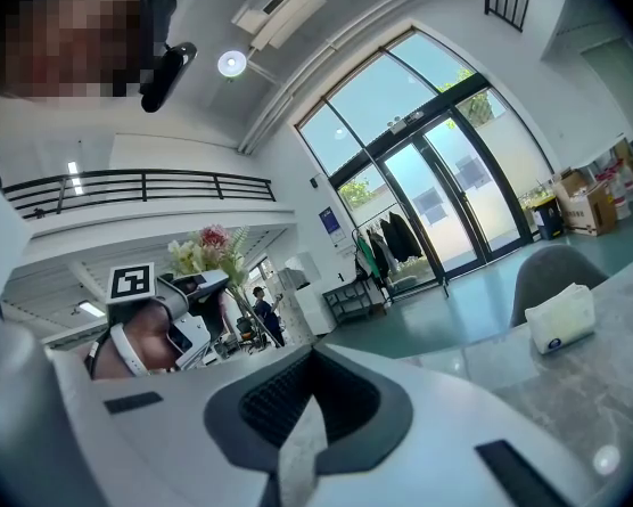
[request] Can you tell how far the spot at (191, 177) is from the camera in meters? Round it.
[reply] 2.7 m
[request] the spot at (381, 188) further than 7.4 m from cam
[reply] no
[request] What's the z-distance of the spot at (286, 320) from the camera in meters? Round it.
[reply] 4.1 m
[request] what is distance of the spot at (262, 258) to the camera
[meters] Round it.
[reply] 5.1 m
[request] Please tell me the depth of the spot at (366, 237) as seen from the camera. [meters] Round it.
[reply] 3.1 m
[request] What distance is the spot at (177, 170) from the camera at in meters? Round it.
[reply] 2.4 m
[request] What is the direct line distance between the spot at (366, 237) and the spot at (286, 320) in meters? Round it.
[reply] 2.8 m
